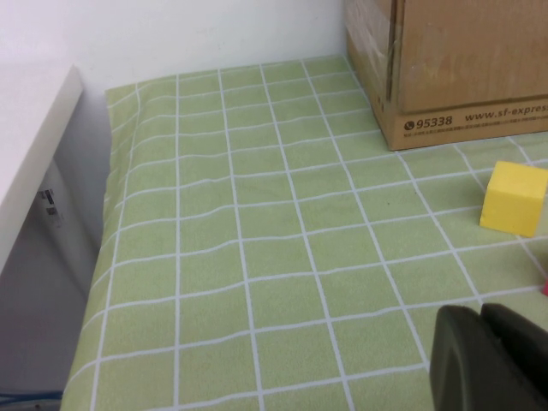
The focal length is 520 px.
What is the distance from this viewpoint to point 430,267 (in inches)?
13.67

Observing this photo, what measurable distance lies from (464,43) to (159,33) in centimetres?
34.2

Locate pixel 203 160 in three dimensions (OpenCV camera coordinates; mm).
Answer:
(-60, -47, 462)

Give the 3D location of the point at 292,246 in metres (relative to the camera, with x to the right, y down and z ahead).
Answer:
(0.016, 0.024, 0.372)

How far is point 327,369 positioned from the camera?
297 mm

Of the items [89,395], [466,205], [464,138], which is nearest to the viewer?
[89,395]

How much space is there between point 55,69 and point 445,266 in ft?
1.583

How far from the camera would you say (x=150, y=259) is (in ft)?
1.228

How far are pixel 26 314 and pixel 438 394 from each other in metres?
0.628

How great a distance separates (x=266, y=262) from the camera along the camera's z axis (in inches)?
14.27

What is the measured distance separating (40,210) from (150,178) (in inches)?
9.56

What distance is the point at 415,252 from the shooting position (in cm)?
35.8

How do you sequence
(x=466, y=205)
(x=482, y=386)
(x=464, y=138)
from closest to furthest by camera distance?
(x=482, y=386), (x=466, y=205), (x=464, y=138)

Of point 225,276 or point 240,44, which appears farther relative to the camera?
point 240,44

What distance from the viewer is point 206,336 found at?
12.62 inches

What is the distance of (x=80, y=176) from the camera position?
70.0 cm

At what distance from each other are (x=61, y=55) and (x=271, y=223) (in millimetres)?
368

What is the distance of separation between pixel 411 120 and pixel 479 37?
78 mm

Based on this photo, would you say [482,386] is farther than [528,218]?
No

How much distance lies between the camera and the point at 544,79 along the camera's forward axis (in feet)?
1.346

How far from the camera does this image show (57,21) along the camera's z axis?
1.879 ft

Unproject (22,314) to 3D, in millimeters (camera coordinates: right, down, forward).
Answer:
(-299, 123, 630)

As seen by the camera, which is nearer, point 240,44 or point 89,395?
point 89,395
